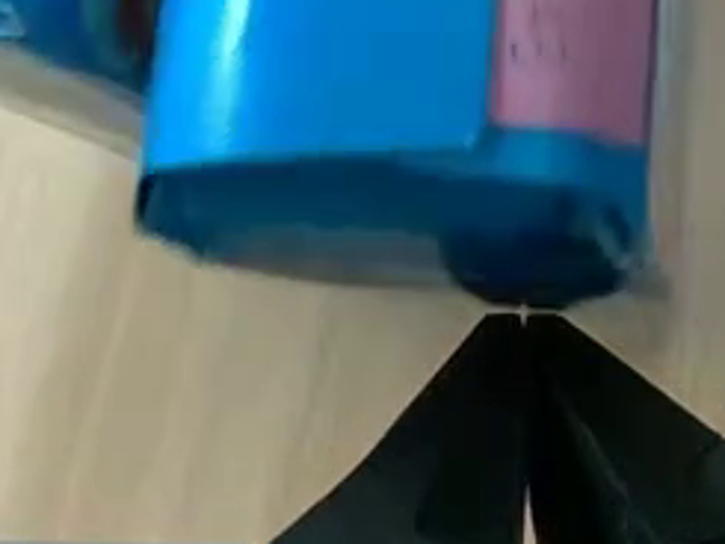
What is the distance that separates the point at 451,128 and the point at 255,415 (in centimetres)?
12.9

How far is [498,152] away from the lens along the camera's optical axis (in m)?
0.074

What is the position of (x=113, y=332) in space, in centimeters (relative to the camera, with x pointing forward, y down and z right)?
(20.4, 1.2, -5.1)

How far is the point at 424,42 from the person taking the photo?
74 mm

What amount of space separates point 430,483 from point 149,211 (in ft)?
0.116

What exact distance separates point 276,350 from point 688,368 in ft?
0.303

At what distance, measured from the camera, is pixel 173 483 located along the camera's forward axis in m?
0.196

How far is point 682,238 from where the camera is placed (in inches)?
8.50

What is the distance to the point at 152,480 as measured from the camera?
0.647 ft

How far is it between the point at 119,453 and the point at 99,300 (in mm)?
32

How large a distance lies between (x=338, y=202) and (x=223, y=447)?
12.3 cm

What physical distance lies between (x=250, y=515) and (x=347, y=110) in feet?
0.434

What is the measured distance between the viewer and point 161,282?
0.663 feet

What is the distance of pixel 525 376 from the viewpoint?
8.8 cm

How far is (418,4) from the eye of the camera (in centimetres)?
7.4

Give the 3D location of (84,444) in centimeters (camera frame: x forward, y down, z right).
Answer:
(20.2, 3.4, -5.6)

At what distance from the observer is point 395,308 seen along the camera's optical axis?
187mm

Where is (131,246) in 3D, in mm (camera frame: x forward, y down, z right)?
(205, -6, -48)
